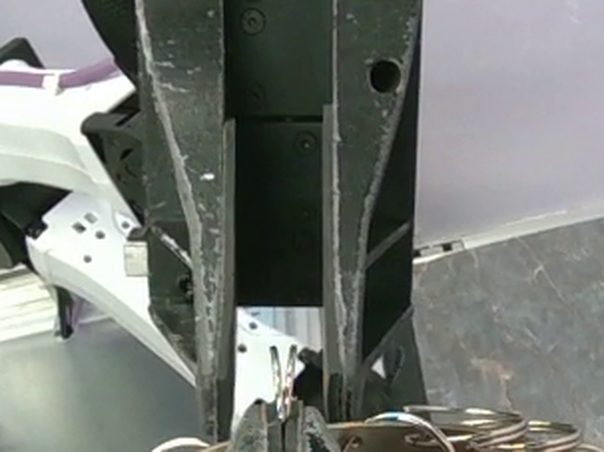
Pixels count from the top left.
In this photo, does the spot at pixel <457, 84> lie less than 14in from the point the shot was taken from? No.
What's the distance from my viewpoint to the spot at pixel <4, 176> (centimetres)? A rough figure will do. ~52cm.
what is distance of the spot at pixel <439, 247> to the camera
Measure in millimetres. ~804mm.
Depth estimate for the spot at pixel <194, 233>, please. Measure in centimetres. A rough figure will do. ~18cm.
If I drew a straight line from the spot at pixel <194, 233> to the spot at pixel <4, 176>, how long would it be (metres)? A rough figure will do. ~0.37m.
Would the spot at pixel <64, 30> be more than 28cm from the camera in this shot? Yes.
